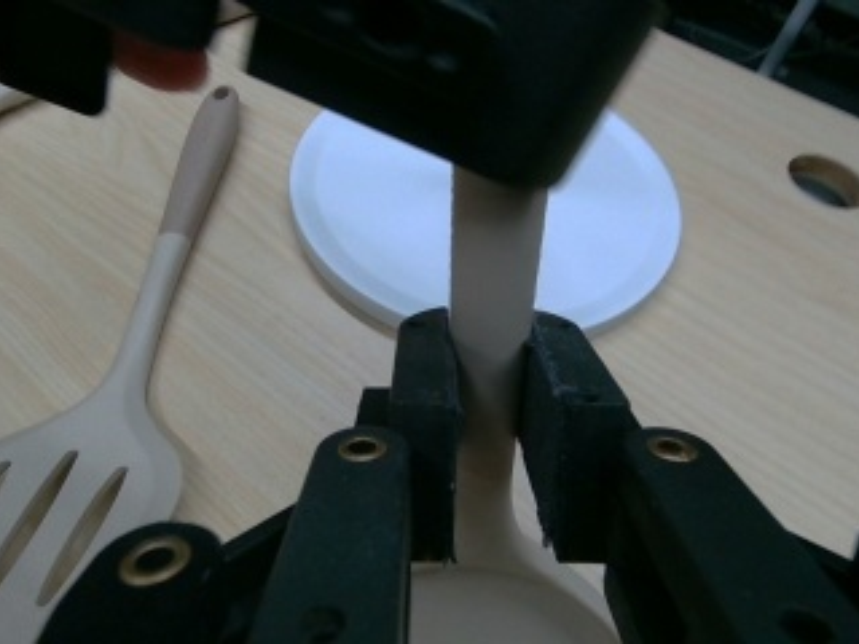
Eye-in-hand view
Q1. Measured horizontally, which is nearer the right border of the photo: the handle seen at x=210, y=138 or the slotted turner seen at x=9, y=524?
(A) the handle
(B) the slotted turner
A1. (A)

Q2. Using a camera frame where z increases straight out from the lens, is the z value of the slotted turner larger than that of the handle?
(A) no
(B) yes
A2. (A)

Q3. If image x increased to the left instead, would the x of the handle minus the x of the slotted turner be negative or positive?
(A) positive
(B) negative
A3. (B)

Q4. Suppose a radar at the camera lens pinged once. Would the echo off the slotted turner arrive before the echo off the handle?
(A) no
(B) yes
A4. (B)

